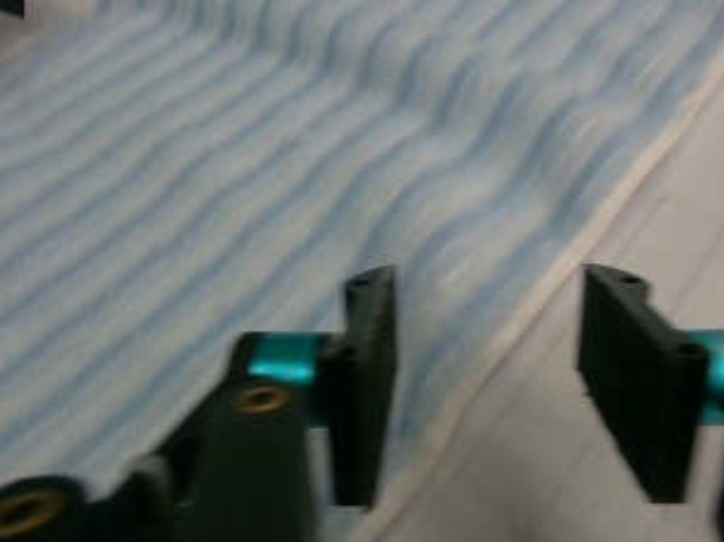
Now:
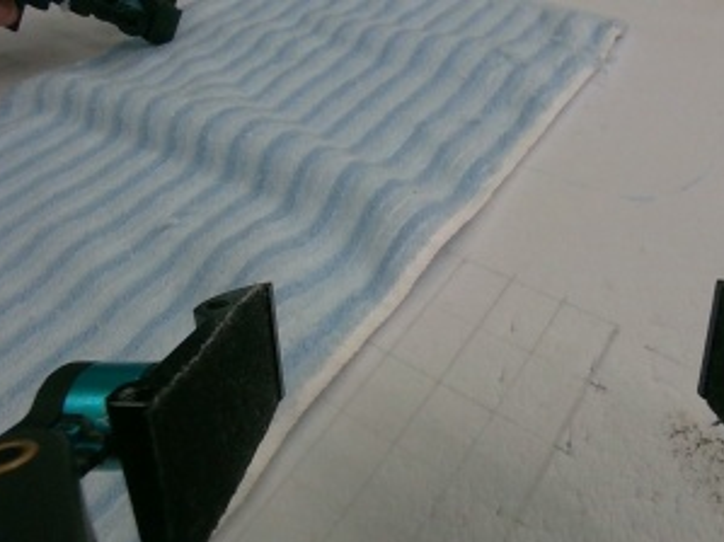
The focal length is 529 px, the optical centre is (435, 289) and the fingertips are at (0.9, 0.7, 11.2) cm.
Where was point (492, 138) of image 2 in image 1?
[682, 49]
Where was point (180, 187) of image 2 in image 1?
[308, 96]
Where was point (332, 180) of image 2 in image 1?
[498, 91]
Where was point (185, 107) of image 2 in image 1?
[309, 3]
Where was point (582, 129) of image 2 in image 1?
out of view
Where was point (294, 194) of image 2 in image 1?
[447, 108]
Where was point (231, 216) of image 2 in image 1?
[373, 132]
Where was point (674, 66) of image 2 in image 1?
out of view
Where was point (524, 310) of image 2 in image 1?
out of view
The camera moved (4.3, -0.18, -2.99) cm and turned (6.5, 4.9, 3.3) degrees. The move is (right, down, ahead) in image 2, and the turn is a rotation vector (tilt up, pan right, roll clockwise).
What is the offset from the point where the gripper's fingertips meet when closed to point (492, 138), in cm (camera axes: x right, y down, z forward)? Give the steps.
Match in image 1: (682, 49)
Lens distortion: small
With the camera's turn undone = (682, 49) rotated by (-6.5, -4.9, -3.3) degrees = (608, 113)
Shift in x = 608 - 492 = 116 px
Pixels from centre = 608 - 435 = 173 px
Depth = (focal length * move right - pixels from centre * move ahead) / shift = (529 * 4.3 - 173 * (-2.99)) / 116 = (2274.7 - (-517.27)) / 116 = 2791.97 / 116 = 24.1 cm
Right of the camera = (x - centre x) * depth / focal length = (492 - 435) * 24.1 / 529 = 2.6 cm
Down from the camera = (y - centre y) * depth / focal length = (138 - 289) * 24.1 / 529 = -6.9 cm
From the fingertips = (right, down, depth) - fingertips = (2.6, -6.9, 24.1) - (0.9, 0.7, 11.2) = (1.7, -7.6, 12.9) cm
If I closed now, would that point be between the fingertips? no
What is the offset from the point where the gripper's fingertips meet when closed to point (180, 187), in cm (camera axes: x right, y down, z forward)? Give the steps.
Match in image 1: (308, 96)
Lens distortion: small
With the camera's turn undone = (308, 96) rotated by (-6.5, -4.9, -3.3) degrees = (255, 166)
Shift in x = 255 - 180 = 75 px
Pixels from centre = 255 - 435 = -180 px
Depth = (focal length * move right - pixels from centre * move ahead) / shift = (529 * 4.3 - (-180) * (-2.99)) / 75 = (2274.7 - 538.2) / 75 = 1736.5 / 75 = 23.2 cm
Right of the camera = (x - centre x) * depth / focal length = (180 - 435) * 23.2 / 529 = -11.2 cm
Down from the camera = (y - centre y) * depth / focal length = (187 - 289) * 23.2 / 529 = -4.5 cm
From the fingertips = (right, down, depth) - fingertips = (-11.2, -4.5, 23.2) - (0.9, 0.7, 11.2) = (-12.1, -5.2, 12.0) cm
If I closed now, would that point be between the fingertips? no
